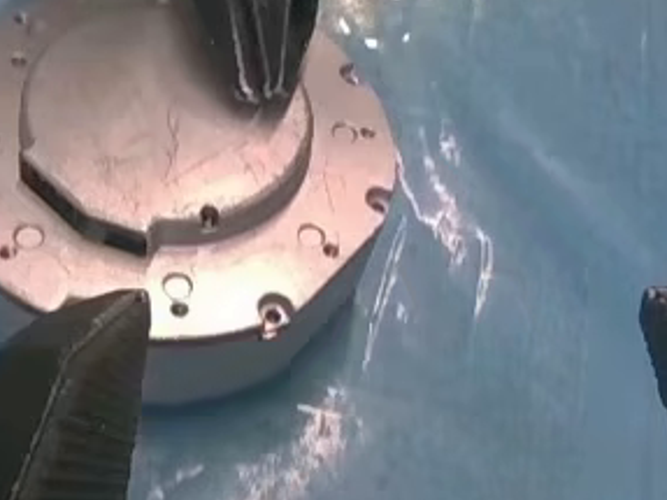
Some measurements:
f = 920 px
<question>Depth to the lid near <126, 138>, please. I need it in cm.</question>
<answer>16.9 cm.</answer>
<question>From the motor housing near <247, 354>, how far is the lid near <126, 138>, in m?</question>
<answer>I get 0.046 m.</answer>
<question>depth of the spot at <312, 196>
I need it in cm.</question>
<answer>I'd say 17.7 cm.</answer>
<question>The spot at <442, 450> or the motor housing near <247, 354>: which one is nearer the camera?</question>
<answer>I'd say the motor housing near <247, 354>.</answer>
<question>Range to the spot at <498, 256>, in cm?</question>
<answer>23.1 cm.</answer>
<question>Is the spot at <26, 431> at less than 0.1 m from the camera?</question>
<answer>Yep</answer>
